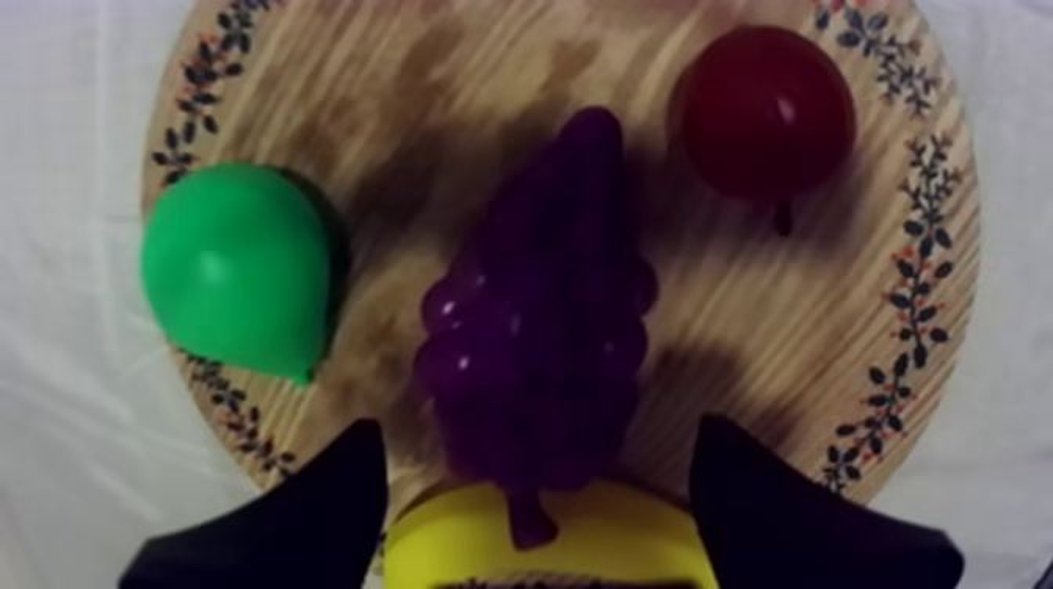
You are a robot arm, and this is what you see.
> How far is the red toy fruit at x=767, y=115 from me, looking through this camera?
About 13.8 cm
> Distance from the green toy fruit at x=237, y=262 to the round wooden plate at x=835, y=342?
About 19.8 cm
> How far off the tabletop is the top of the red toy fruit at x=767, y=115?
About 4.8 cm
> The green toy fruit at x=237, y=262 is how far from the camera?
About 16.5 cm
